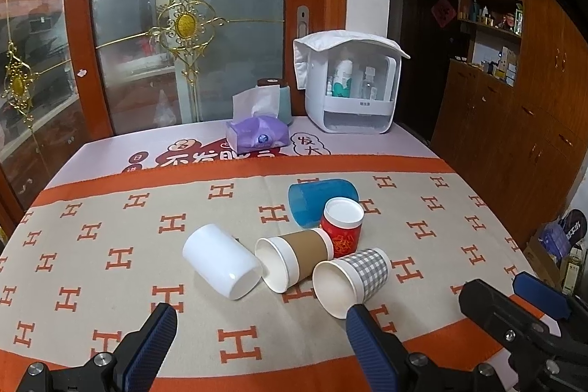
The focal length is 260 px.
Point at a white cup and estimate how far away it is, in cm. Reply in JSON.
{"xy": [221, 266], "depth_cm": 30.1}
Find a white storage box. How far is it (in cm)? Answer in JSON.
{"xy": [349, 89], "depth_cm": 61.8}
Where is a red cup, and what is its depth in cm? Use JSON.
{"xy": [342, 229], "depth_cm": 32.1}
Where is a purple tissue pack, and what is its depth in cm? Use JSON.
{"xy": [257, 134], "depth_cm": 58.1}
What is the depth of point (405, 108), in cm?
278.6
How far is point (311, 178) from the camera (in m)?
0.522
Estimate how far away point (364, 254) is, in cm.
30.4
